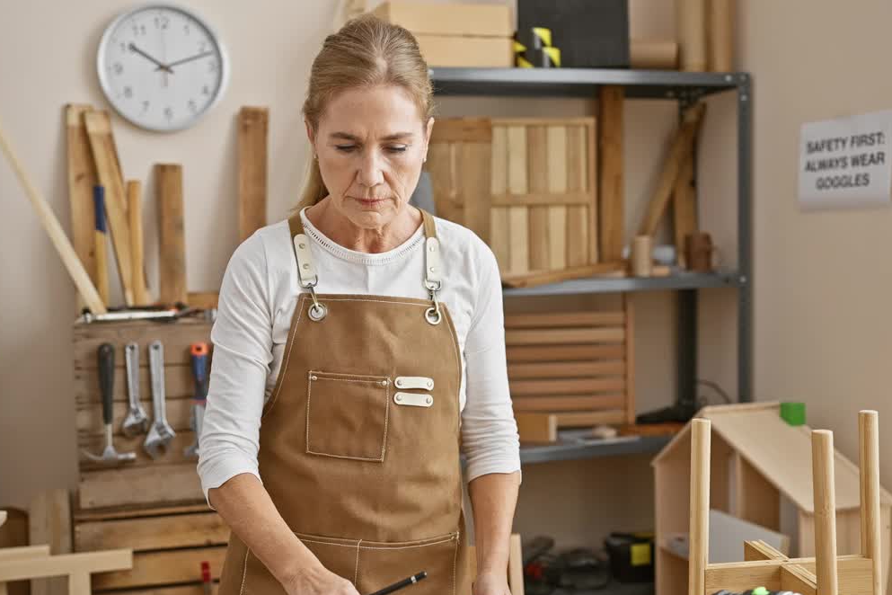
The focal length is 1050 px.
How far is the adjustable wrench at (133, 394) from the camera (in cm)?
276.2
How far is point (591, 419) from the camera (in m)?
3.40
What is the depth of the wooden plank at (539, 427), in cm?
317.2
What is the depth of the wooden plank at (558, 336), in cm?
336.1
